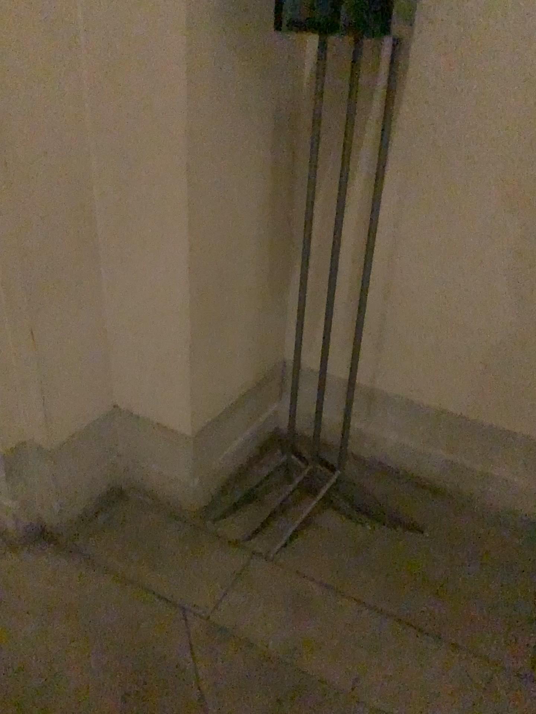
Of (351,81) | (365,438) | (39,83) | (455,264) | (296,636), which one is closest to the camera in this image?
(39,83)

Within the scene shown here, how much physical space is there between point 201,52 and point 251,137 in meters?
0.34

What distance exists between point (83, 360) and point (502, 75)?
1.37 meters

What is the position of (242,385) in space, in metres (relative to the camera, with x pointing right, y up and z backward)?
(-0.08, -0.12, -2.05)

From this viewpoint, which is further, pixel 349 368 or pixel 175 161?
pixel 349 368

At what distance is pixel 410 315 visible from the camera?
1.93 meters

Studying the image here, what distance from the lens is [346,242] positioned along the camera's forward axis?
194 centimetres

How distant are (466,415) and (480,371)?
177 millimetres

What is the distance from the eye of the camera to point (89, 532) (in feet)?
6.01

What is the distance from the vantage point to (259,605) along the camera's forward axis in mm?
1631

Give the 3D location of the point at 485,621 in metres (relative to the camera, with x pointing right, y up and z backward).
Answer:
(0.60, -0.75, -1.62)

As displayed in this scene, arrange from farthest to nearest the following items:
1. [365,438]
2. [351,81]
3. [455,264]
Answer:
[365,438] → [455,264] → [351,81]

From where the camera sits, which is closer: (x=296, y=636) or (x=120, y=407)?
(x=296, y=636)

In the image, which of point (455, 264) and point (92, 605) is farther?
point (455, 264)

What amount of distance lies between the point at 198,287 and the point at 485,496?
4.05 feet

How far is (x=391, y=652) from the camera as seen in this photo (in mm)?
1526

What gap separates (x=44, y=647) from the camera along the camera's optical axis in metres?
1.50

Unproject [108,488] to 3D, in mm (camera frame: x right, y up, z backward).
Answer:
(-526, -462, -1967)

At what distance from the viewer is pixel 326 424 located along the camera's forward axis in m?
2.19

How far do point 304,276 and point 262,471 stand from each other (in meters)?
0.69

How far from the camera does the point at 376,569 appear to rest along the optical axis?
5.78 feet

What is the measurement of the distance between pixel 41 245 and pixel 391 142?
3.35 feet

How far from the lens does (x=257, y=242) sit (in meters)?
1.84
